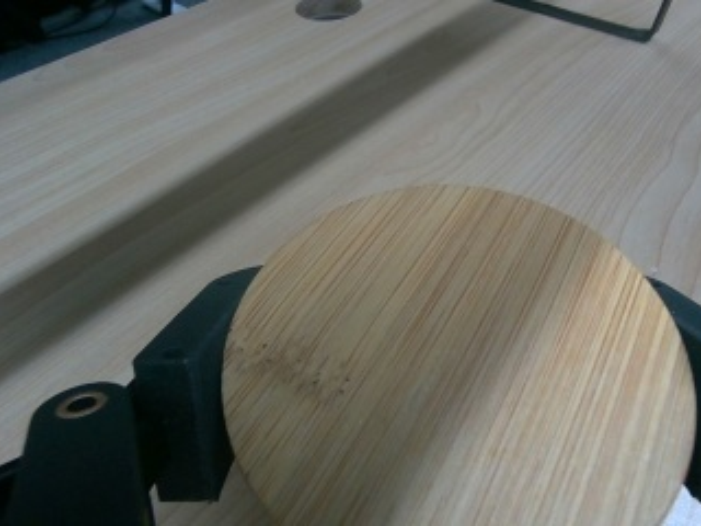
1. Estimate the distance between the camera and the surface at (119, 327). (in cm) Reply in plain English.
From the look of it, the surface at (119, 327) is 19.9 cm from the camera.
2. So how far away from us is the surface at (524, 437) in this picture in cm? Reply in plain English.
Measured from the camera, the surface at (524, 437) is 6.2 cm away.
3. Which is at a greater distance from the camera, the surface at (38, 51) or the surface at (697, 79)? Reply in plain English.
Seen from the camera, of the surface at (38, 51) and the surface at (697, 79) the further one is the surface at (38, 51).
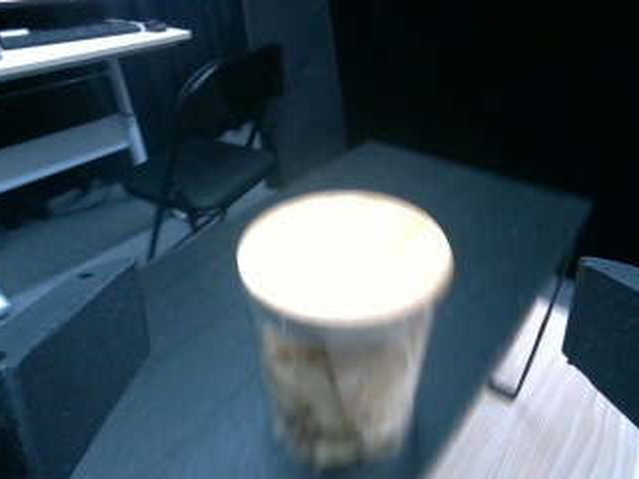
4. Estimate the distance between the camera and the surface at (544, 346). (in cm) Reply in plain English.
From the look of it, the surface at (544, 346) is 47.6 cm from the camera.
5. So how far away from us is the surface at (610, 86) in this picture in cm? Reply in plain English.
Measured from the camera, the surface at (610, 86) is 74.5 cm away.
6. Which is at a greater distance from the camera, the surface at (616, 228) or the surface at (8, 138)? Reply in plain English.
Seen from the camera, of the surface at (616, 228) and the surface at (8, 138) the further one is the surface at (8, 138).
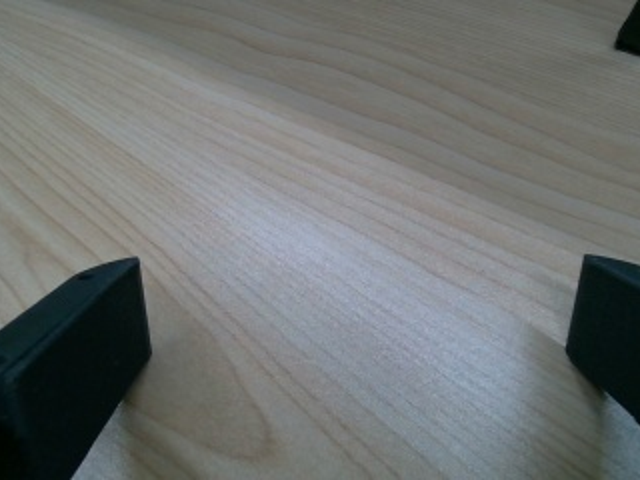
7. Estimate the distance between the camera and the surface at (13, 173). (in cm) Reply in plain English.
From the look of it, the surface at (13, 173) is 15.5 cm from the camera.
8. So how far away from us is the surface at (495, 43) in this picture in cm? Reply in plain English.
Measured from the camera, the surface at (495, 43) is 21.8 cm away.
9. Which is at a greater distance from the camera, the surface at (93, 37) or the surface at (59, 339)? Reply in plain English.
Seen from the camera, of the surface at (93, 37) and the surface at (59, 339) the further one is the surface at (93, 37).
